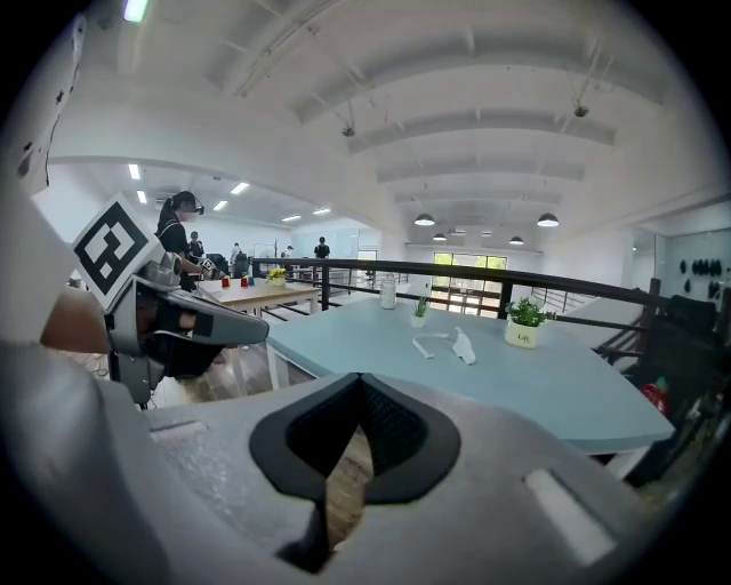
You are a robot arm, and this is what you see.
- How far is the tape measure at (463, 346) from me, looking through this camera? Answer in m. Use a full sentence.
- Along the camera's viewing axis, the tape measure at (463, 346) is 0.43 meters out.
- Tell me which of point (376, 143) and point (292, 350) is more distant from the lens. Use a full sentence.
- Between point (376, 143) and point (292, 350), the greater distance from the camera belongs to point (376, 143).
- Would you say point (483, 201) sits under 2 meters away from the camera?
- No.
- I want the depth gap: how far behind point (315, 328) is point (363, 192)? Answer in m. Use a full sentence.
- From the camera, point (363, 192) is more distant than point (315, 328) by 3.66 meters.
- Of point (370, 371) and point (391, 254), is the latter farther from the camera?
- Yes.
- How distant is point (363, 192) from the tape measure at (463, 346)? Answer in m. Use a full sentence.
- Going straight from the tape measure at (463, 346) to point (363, 192) covers 4.70 meters.
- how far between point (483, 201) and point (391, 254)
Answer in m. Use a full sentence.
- Point (483, 201) and point (391, 254) are 3.35 meters apart.
